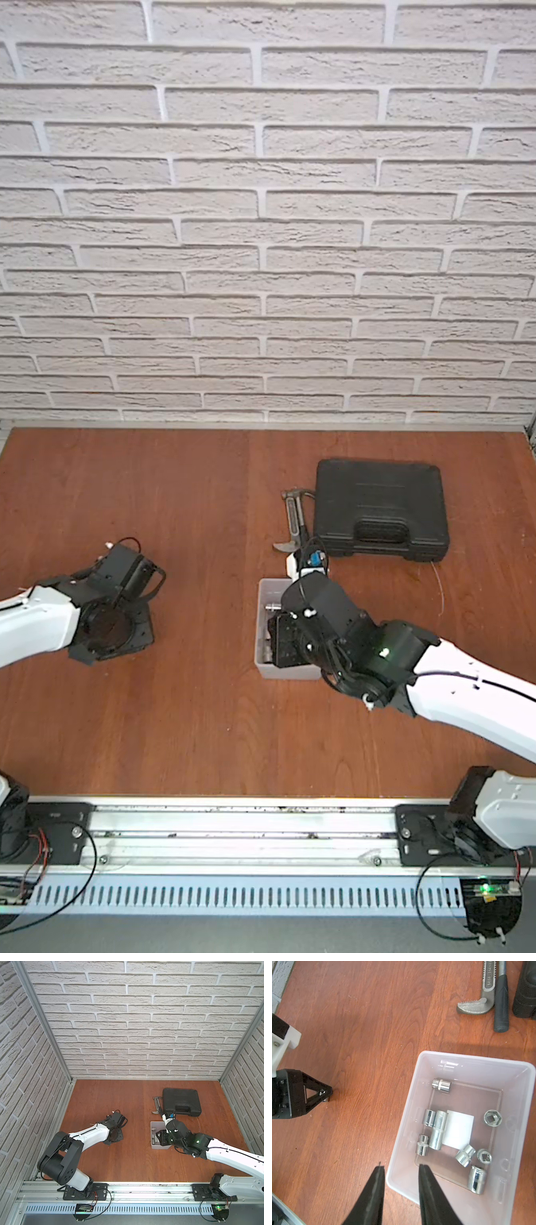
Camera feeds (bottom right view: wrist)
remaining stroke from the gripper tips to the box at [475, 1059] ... 87 millimeters
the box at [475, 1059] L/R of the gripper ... right
